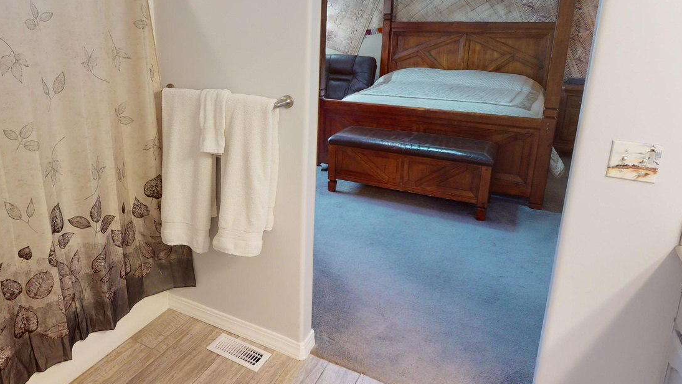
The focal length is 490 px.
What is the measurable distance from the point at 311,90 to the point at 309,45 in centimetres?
17

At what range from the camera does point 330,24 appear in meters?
5.54

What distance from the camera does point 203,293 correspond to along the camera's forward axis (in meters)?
2.26

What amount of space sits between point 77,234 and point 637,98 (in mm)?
1776

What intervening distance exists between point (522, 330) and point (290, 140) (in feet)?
4.85

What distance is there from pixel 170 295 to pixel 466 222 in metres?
2.14

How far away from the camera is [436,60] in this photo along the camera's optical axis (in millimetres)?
5115

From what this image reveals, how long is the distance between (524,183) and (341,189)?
4.40 feet

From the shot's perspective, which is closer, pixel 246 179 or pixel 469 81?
pixel 246 179

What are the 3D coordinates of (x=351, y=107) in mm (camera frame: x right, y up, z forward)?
(55, 717, 4100)

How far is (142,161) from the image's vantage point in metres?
1.91

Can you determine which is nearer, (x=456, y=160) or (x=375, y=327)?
(x=375, y=327)

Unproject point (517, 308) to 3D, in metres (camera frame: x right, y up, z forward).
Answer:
(0.83, -0.56, 2.71)

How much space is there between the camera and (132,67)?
1.76 m

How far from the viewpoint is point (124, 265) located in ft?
6.33

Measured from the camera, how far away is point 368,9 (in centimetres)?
539

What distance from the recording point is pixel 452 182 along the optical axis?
3692 millimetres

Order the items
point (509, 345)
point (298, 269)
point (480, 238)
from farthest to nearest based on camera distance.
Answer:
point (480, 238) > point (509, 345) > point (298, 269)

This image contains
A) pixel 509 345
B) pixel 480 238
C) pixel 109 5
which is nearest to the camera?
pixel 109 5

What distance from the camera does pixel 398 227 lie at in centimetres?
351

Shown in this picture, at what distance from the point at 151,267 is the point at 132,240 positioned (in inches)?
7.3

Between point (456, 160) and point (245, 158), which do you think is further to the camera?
point (456, 160)

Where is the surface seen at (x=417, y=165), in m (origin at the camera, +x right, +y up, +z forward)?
(0.52, 0.21, 3.72)
